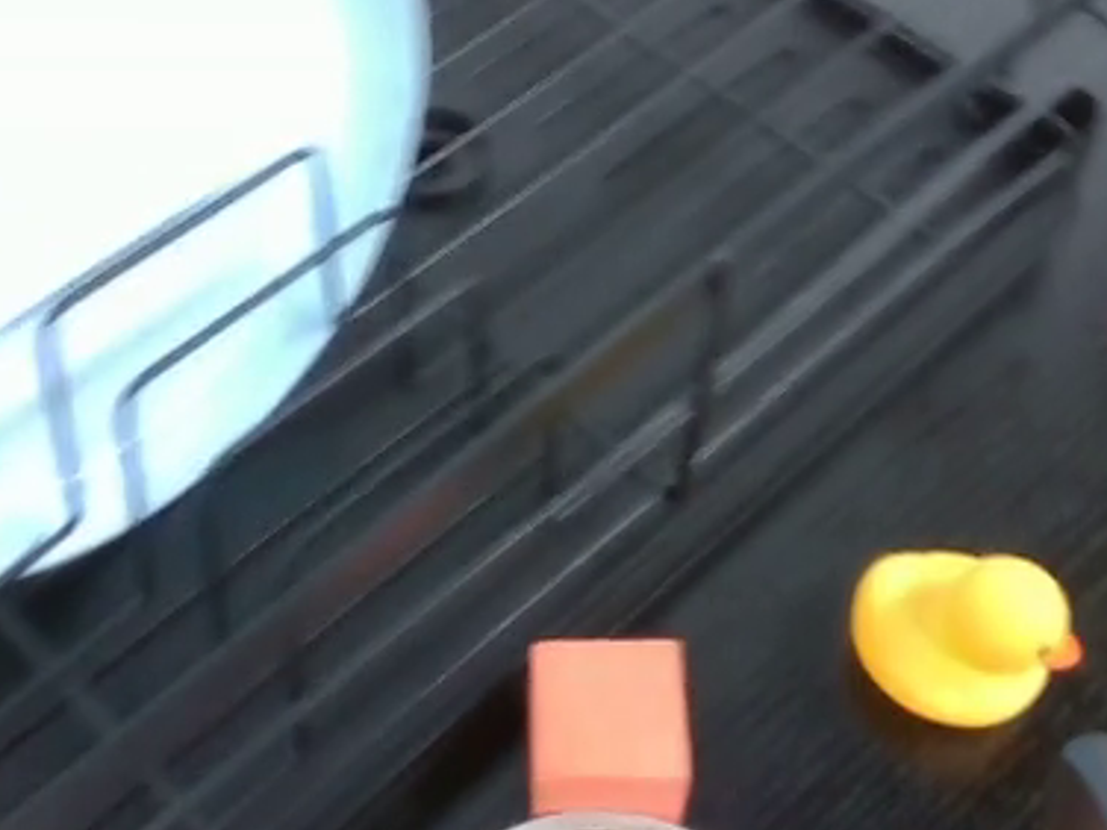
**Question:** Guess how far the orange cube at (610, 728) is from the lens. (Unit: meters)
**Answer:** I'd say 0.433 m.

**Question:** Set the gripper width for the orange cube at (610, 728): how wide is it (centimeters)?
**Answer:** Looks like 3.9 cm.

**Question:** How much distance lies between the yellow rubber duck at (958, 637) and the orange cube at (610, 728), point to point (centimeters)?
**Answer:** Looks like 9.4 cm.

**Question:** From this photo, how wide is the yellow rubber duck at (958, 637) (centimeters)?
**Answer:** Somewhere near 5.7 cm.

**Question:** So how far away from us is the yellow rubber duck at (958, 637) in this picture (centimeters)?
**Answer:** The camera is 45.4 cm from the yellow rubber duck at (958, 637).

